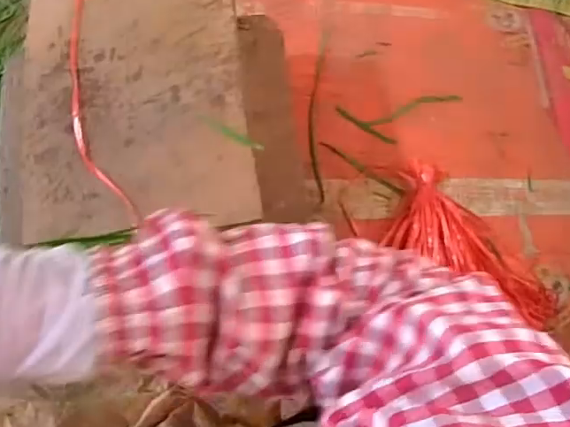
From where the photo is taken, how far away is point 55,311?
8.48 inches

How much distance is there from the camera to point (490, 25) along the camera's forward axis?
0.952 m

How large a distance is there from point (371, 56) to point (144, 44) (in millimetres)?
447

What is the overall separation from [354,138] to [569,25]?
0.565 m

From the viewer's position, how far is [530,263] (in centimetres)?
85.4

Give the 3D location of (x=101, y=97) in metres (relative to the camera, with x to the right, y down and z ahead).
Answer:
(-0.211, -0.128, 0.580)

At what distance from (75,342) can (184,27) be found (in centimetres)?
46.9

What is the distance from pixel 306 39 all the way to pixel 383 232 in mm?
364

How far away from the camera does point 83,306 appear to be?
21.7 cm

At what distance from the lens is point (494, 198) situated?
0.875 m

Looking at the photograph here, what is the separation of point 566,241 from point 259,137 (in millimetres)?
571

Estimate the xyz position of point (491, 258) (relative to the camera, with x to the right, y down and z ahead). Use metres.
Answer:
(0.325, 0.072, 0.814)

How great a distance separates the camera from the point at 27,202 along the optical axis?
1.788 ft

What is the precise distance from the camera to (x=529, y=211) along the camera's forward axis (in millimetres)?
878

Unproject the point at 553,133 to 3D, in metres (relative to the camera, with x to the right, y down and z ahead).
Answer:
(0.492, -0.154, 0.913)

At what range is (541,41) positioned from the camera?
0.965 meters

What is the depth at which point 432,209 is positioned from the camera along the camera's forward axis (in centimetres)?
80.7
